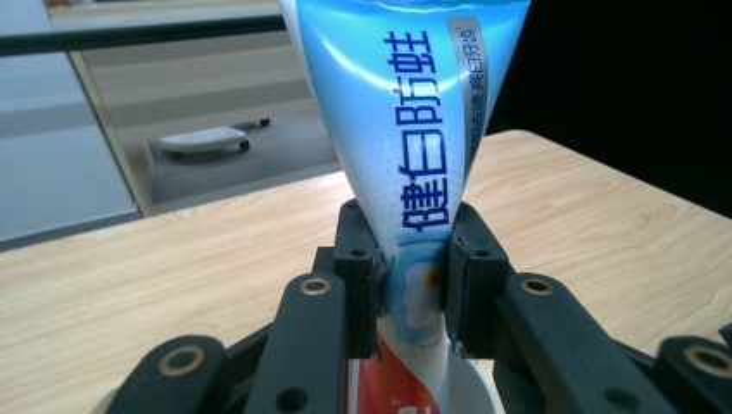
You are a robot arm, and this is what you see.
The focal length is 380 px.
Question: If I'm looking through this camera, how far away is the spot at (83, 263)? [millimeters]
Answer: 347 millimeters

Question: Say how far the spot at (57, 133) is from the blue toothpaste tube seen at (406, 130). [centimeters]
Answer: 148.1 centimeters

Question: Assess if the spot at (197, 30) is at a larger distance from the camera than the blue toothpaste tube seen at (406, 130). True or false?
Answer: true

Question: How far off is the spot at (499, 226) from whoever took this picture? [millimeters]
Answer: 373 millimeters

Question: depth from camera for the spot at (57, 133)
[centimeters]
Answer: 116.9 centimeters

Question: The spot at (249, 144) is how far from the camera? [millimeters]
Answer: 2043 millimeters

